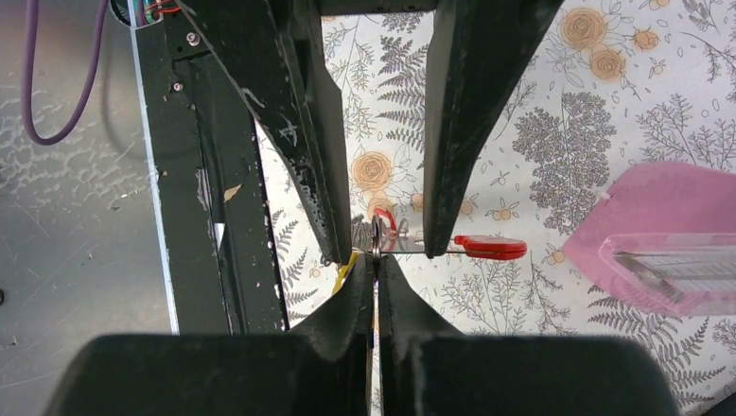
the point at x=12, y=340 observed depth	48.5 centimetres
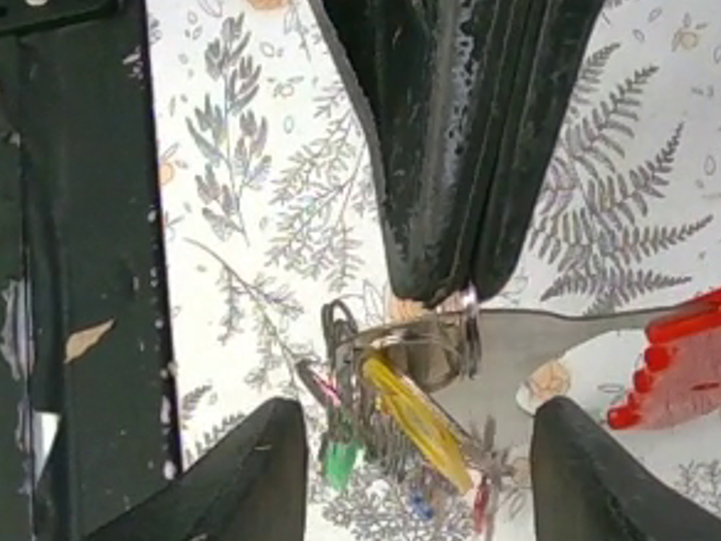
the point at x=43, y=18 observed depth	51.8 centimetres
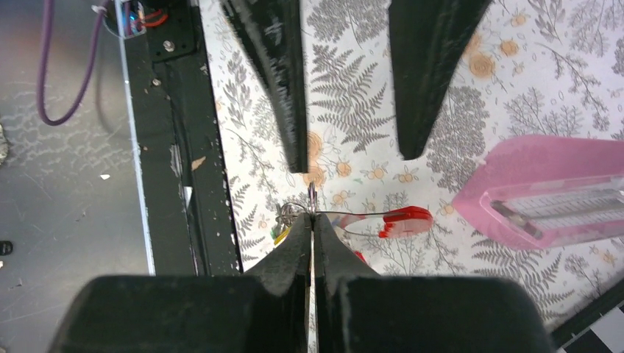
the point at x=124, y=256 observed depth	44.0 centimetres
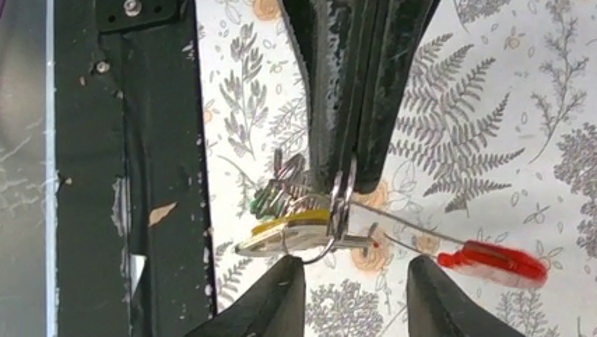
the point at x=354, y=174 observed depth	13.7 centimetres
